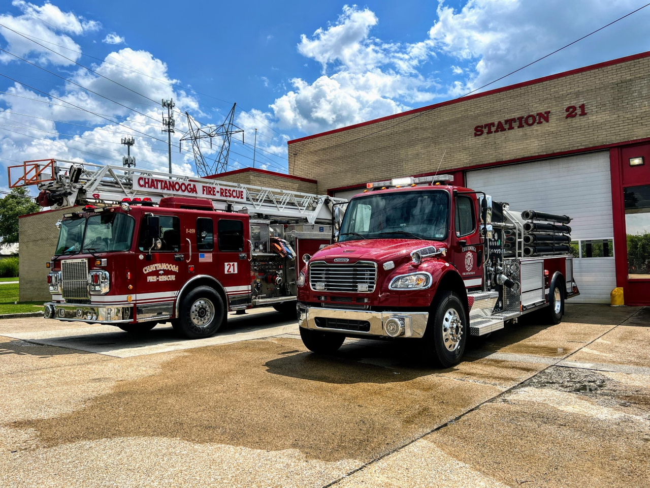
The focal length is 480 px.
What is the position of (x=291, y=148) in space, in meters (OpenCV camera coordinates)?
(-1.54, -4.40, 22.34)

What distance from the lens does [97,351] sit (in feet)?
27.0

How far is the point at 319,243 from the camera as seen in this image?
1285 cm

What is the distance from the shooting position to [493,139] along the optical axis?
15945 millimetres

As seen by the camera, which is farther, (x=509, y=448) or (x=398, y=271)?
(x=398, y=271)

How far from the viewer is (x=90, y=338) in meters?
9.99

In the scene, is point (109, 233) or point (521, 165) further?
point (521, 165)

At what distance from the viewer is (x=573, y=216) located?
1441 cm

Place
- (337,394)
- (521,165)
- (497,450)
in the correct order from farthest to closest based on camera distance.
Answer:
(521,165), (337,394), (497,450)

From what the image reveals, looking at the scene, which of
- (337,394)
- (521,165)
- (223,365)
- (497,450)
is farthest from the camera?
(521,165)

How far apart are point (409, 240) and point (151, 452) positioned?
14.0 feet

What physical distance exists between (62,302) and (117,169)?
2.73 meters

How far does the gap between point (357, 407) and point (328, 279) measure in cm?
210

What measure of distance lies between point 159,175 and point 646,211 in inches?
500

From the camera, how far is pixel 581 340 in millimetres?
8297

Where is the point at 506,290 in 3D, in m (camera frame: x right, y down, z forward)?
(3.13, 0.80, 8.34)

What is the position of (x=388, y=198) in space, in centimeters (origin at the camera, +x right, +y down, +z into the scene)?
(97, -69, 738)

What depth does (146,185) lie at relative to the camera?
9953 mm

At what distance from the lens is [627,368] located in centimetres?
618

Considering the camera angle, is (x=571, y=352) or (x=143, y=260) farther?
(x=143, y=260)

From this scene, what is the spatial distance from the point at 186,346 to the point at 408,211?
4.49 metres

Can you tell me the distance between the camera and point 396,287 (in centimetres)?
594

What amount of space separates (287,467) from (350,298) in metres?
3.07
